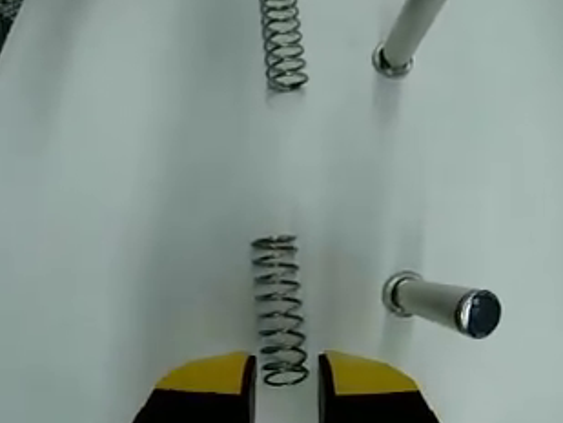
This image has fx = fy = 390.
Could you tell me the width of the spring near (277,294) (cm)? 1.6
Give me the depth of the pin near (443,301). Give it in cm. 8.6
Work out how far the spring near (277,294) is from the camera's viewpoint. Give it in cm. 13.0
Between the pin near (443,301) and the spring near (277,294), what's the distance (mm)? 60
